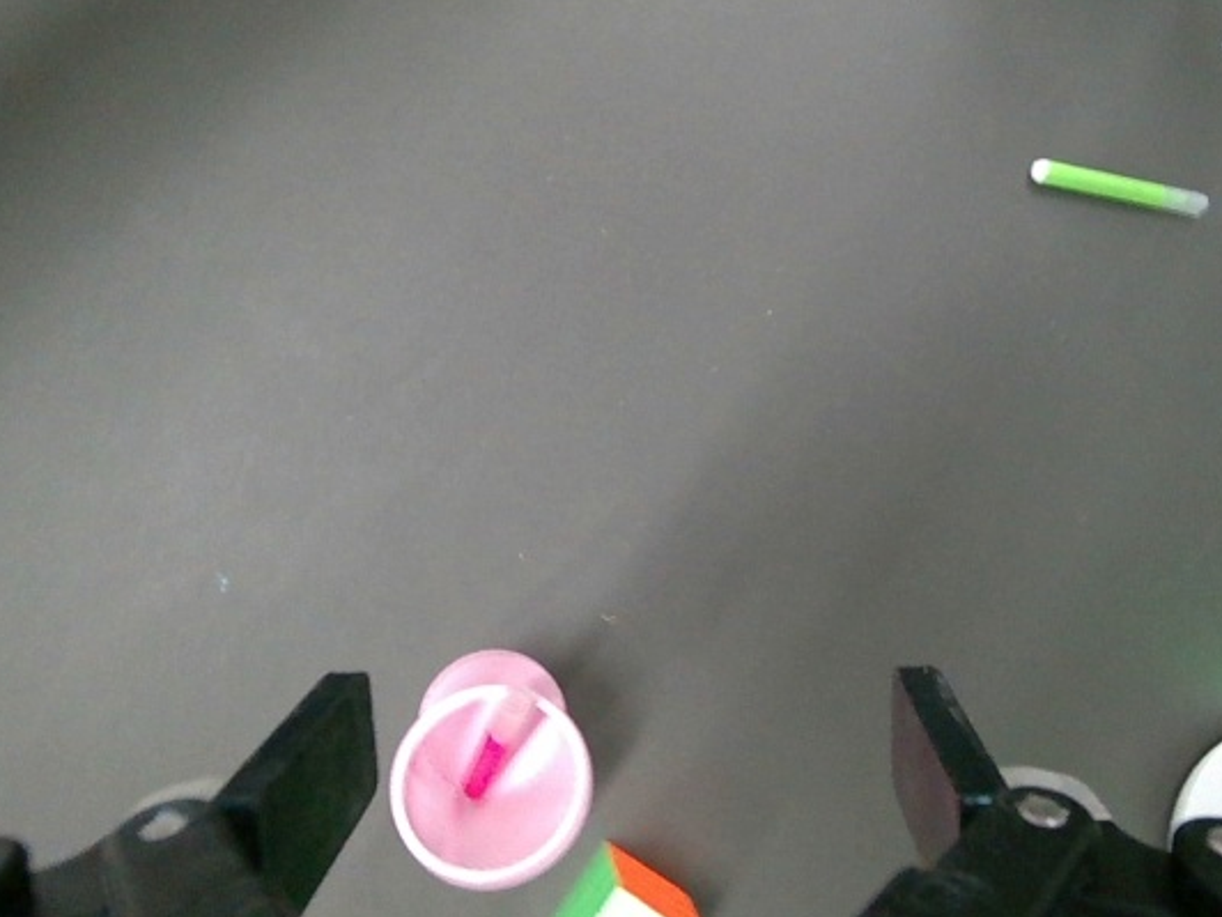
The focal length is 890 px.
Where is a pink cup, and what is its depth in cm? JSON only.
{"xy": [497, 840], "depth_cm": 43.0}
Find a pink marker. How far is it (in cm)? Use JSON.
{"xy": [517, 713], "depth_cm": 43.7}
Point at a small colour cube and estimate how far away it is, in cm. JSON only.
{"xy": [621, 895], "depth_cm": 45.3}
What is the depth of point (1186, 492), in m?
0.607
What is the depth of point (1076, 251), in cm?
60.2
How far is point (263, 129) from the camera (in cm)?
50.0
